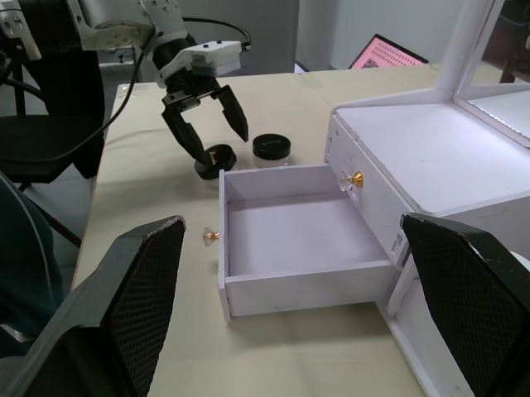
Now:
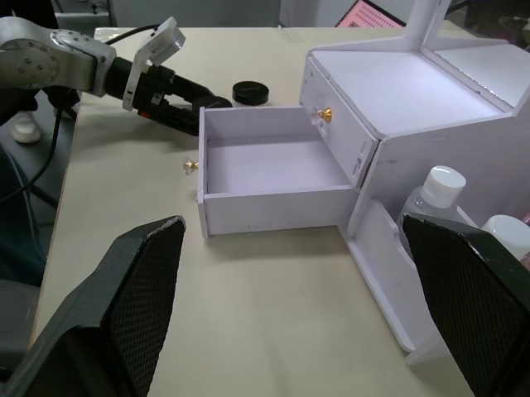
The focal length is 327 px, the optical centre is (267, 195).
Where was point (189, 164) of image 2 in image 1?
[208, 235]
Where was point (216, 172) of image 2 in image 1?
[238, 239]
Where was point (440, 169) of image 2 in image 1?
hidden
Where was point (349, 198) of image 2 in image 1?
[388, 275]
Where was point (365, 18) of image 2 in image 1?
[382, 55]
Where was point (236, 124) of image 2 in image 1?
[258, 185]
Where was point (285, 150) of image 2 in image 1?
[311, 211]
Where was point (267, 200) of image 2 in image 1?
[295, 281]
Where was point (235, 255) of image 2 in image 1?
[261, 341]
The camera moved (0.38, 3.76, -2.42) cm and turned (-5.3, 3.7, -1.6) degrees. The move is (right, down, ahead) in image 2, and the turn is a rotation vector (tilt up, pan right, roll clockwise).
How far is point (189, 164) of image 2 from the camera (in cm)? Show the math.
Match in image 1: (208, 235)
Lens distortion: small
Without the rotation = (208, 235) rotated by (5.3, -3.7, 1.6) degrees = (186, 203)
Disparity in y = 203 − 164 = 39 px
Pixels from centre = 203 − 195 = 8 px
Depth = (focal length × move down − pixels from centre × move ahead) / disparity = (327 × 3.76 − 8 × (-2.42)) / 39 = (1229.52 − (-19.36)) / 39 = 1248.88 / 39 = 32.0 cm
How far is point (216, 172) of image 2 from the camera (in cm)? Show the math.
Match in image 1: (238, 239)
Lens distortion: small
Without the rotation = (238, 239) rotated by (5.3, -3.7, 1.6) degrees = (216, 208)
Disparity in y = 208 − 172 = 36 px
Pixels from centre = 208 − 195 = 13 px
Depth = (focal length × move down − pixels from centre × move ahead) / disparity = (327 × 3.76 − 13 × (-2.42)) / 36 = (1229.52 − (-31.46)) / 36 = 1260.98 / 36 = 35.0 cm
